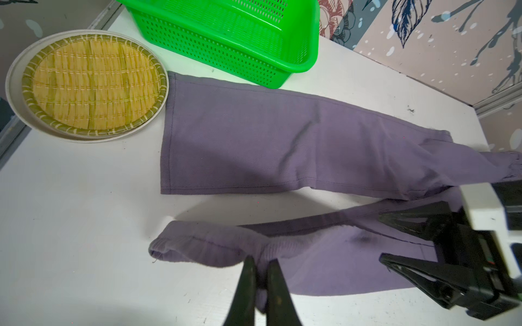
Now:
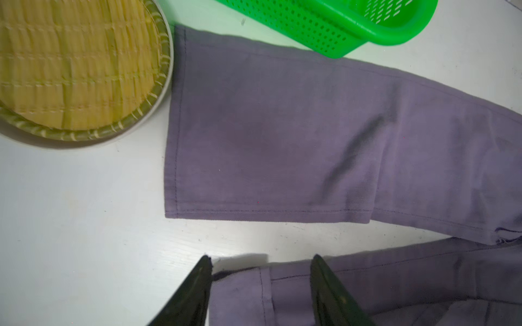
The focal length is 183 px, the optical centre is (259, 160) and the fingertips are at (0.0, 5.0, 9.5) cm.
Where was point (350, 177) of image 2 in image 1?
[296, 157]
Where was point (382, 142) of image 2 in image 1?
[313, 135]
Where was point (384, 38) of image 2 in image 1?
[293, 68]
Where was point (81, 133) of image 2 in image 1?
[102, 131]
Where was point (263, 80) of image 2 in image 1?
[229, 102]
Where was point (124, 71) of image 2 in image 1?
[133, 96]
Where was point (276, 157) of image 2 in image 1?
[242, 149]
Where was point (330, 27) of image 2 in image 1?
[265, 67]
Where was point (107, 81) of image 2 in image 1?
[121, 102]
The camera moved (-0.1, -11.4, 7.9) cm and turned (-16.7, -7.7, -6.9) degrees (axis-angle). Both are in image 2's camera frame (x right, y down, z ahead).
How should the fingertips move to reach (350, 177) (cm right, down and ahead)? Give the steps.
In image 1: (296, 157)
Lens distortion: small
With the camera's turn undone = (296, 157) rotated by (16.7, 7.7, 6.9) degrees = (328, 107)
Disparity in y = 107 - 177 = -70 px
Pixels from centre = 107 - 160 = -53 px
Depth = (focal length * move down - pixels from centre * move ahead) / disparity = (183 * (-11.4) - (-53) * 7.9) / (-70) = (-2086.2 - (-418.7)) / (-70) = -1667.5 / (-70) = 23.8 cm
Right of the camera = (x - centre x) * depth / focal length = (350 - 259) * 23.8 / 183 = 11.8 cm
Down from the camera = (y - centre y) * depth / focal length = (177 - 160) * 23.8 / 183 = 2.2 cm
Offset = (right, down, depth) - fingertips = (11.8, 2.2, 23.8) - (0.0, 5.0, 9.5) = (11.8, -2.8, 14.3) cm
If I closed now, would that point be between the fingertips? no
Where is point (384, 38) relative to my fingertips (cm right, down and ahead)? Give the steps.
In image 1: (293, 68)
Lens distortion: small, but non-square pixels can throw off triangulation
Depth: about 17.3 cm
Right of the camera: about 11.8 cm
Down from the camera: about -10.8 cm
Offset = (right, down, depth) - fingertips = (11.8, -10.8, 17.3) - (0.0, 5.0, 9.5) = (11.8, -15.8, 7.8) cm
If I closed now, would that point be between the fingertips? no
